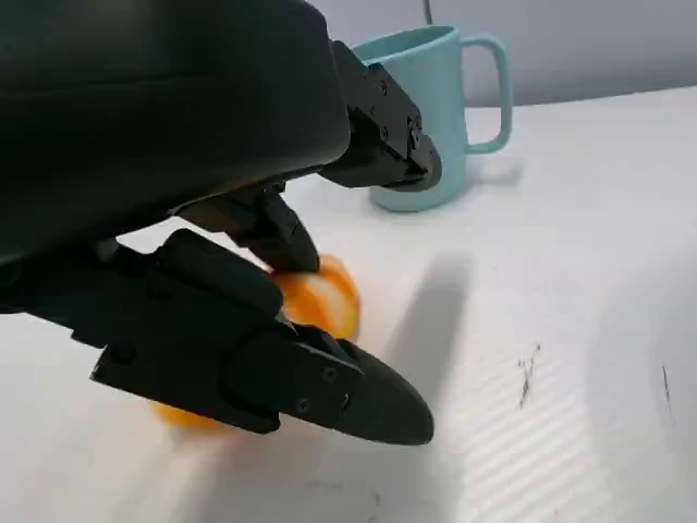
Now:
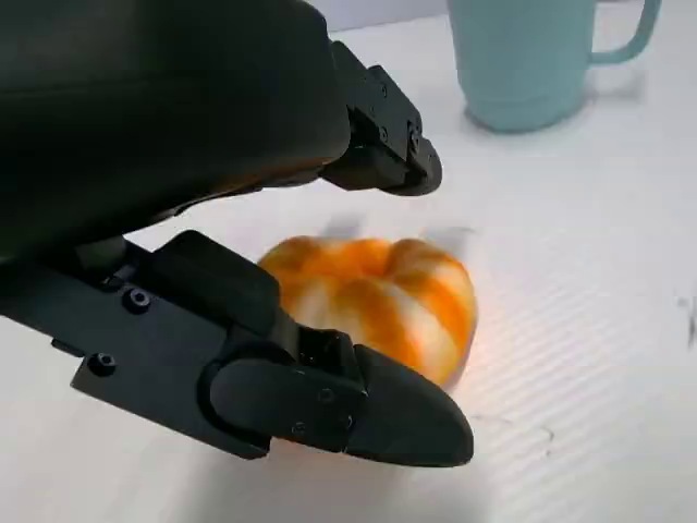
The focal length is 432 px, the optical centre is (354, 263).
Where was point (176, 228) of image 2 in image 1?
hidden
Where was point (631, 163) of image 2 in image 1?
[500, 239]
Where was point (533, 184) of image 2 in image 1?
[415, 258]
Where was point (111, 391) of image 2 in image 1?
on the gripper
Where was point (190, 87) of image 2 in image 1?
on the gripper
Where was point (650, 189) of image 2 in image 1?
[513, 261]
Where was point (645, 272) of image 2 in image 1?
[495, 336]
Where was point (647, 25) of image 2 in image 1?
[506, 124]
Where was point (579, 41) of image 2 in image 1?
[452, 135]
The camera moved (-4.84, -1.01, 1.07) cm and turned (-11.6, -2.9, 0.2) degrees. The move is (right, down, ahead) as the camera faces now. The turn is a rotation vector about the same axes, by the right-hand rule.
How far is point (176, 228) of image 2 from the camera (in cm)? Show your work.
In image 1: hidden, so can't triangulate
Depth by eye ≈ 30.3 cm
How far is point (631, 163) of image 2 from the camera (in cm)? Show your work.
In image 1: (500, 239)
Lens distortion: small
Without the rotation = (500, 239) rotated by (11.6, 2.9, -0.2) degrees = (530, 147)
Disparity in x = 530 - 631 = -101 px
Pixels from centre = 530 - 354 = 176 px
Depth = (focal length · move right - pixels from centre · move ahead) / disparity = (432 · (-4.84) - 176 · 1.07) / (-101) = (-2090.88 - 188.32) / (-101) = -2279.2 / (-101) = 22.6 cm
